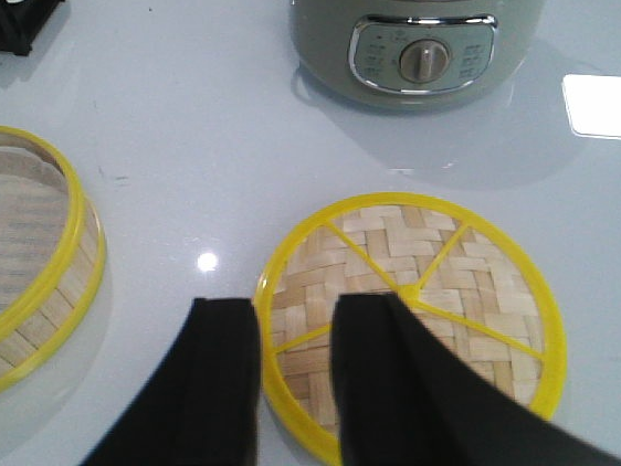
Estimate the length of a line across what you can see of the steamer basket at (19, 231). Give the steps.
True size ≈ 19.5 cm
Edges: (20, 131), (20, 378)
Size in pixels = 378 - 131 = 247 px
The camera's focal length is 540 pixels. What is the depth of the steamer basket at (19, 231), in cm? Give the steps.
Distance = focal length * true size / size in pixels = 540 * 19.5 / 247 = 42.6 cm
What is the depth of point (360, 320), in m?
0.109
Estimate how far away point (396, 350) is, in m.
0.097
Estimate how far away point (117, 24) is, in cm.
65.1
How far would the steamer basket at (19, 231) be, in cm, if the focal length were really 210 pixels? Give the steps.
Distance = focal length * true size / size in pixels = 210 * 19.5 / 247 = 16.6 cm
